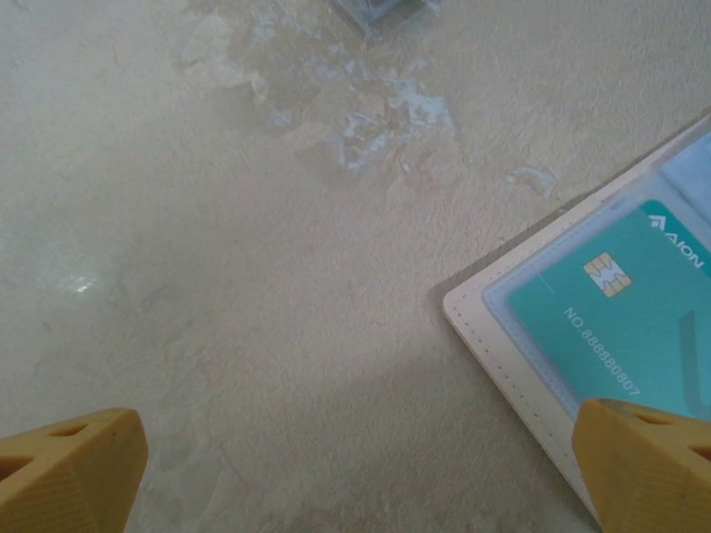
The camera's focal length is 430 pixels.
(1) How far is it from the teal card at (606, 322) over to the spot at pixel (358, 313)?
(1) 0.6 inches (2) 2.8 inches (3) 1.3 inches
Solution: (2)
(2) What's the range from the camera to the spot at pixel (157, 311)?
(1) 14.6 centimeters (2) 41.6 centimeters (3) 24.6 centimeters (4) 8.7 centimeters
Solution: (1)
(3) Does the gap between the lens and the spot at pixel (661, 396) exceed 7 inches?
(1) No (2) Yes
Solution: (1)
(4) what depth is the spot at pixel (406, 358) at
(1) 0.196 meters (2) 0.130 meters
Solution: (2)
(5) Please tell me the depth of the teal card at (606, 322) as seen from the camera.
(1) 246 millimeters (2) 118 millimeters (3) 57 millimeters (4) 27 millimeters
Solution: (2)
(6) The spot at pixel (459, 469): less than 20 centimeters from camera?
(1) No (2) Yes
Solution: (2)
